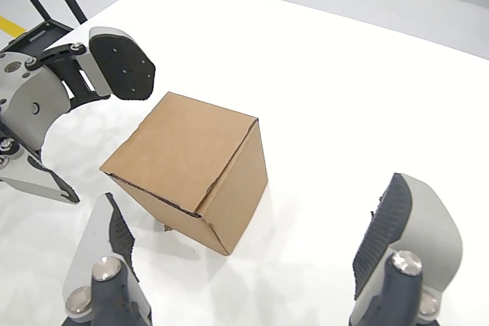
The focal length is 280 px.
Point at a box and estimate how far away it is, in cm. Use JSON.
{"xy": [192, 163], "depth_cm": 17.6}
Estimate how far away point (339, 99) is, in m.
0.298
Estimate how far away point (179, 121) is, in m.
0.196
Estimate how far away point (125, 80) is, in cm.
21.6
